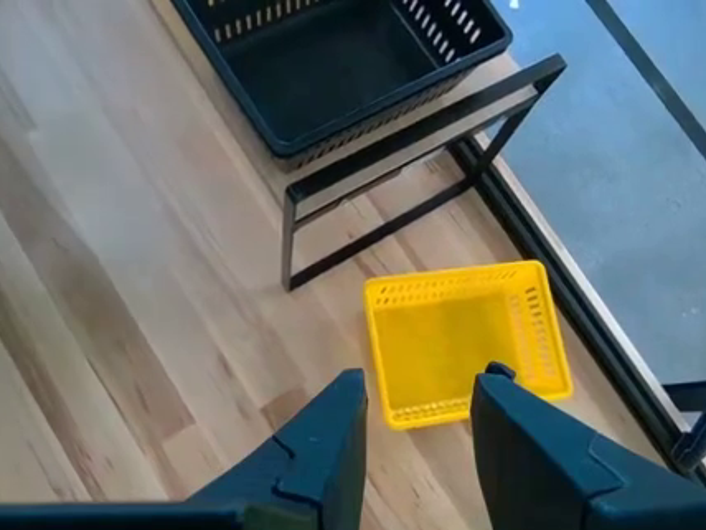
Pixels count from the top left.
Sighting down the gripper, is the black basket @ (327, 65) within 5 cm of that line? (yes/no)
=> No
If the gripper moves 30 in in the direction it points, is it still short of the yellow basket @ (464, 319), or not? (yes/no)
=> No
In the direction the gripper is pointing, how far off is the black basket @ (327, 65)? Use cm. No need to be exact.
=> 28 cm along the approach axis.
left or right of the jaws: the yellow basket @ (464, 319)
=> My answer: right.
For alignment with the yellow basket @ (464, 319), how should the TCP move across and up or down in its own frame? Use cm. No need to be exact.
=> Go 7 cm right and 13 cm down.
